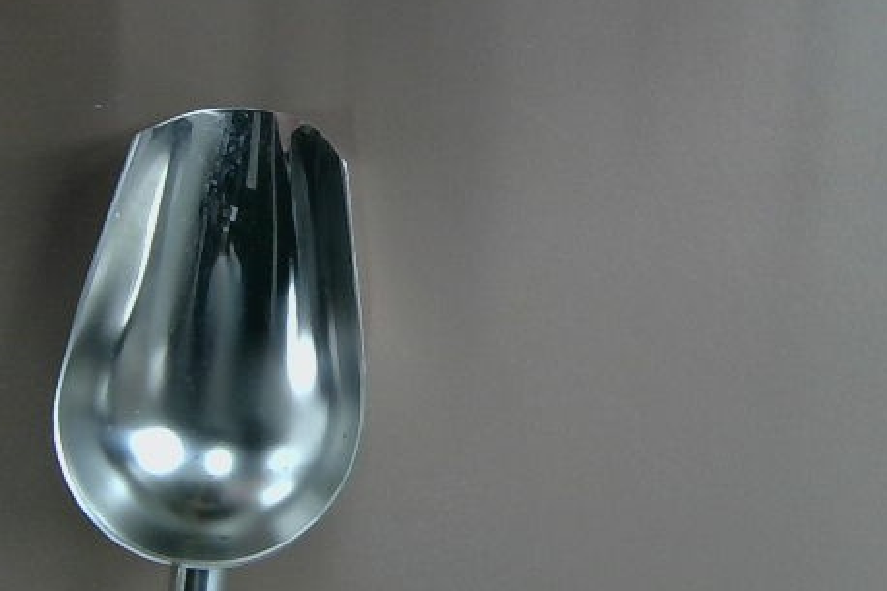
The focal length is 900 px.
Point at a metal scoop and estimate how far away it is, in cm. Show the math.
Position in the image: (208, 396)
Opposite edges: (57, 404), (363, 404)
Size in pixels = 363 − 57 = 306 px
Physical size ≈ 9.6 cm
Depth = focal length × physical size / size in pixels = 900 × 9.6 / 306 = 28.2 cm
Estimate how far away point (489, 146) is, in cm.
31.8
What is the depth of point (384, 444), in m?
0.330
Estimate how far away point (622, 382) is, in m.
0.332
